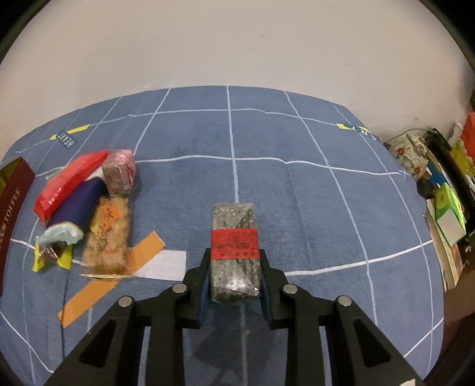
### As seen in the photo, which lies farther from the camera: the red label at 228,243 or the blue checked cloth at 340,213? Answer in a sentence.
For the red label at 228,243 versus the blue checked cloth at 340,213, the deeper object is the blue checked cloth.

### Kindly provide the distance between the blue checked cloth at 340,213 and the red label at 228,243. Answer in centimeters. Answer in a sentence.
The direct distance between the blue checked cloth at 340,213 and the red label at 228,243 works out to 13.4 cm.

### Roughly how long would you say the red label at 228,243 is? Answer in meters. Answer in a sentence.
At full length, the red label at 228,243 measures close to 0.026 m.

